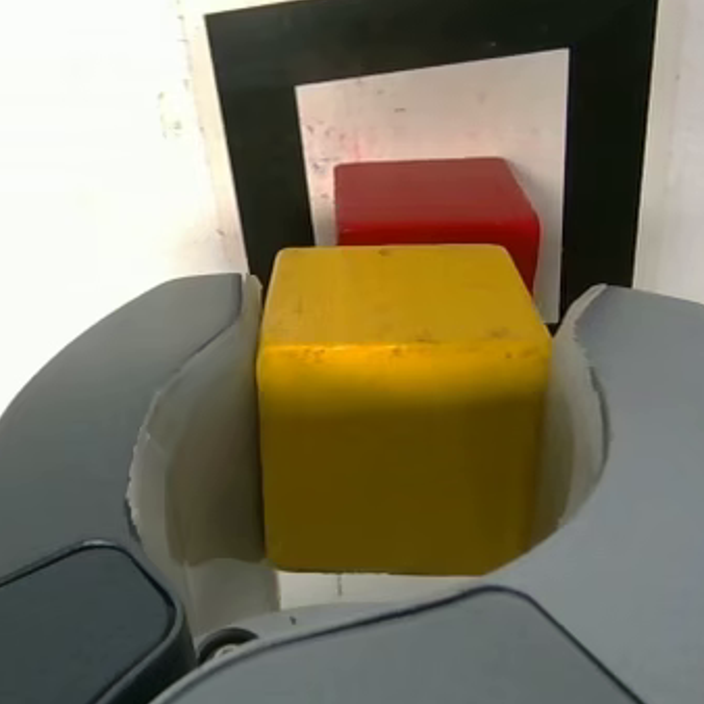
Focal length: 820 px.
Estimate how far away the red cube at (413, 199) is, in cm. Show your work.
Real size ~ 4.8 cm
Endpoints: (334, 181), (539, 229)
Apparent size = sqrt((539 - 334)**2 + (229 - 181)**2) = 211 px
Distance from the camera = focal length * real size / apparent size = 820 * 4.8 / 211 = 18.7 cm
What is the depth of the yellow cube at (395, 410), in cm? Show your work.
Real size ~ 3.7 cm
Endpoints: (259, 410), (542, 410)
Apparent size = 542 - 259 = 283 px
Distance from the camera = focal length * real size / apparent size = 820 * 3.7 / 283 = 10.7 cm
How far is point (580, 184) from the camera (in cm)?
19.5
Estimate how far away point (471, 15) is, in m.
0.177
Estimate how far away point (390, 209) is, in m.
0.171
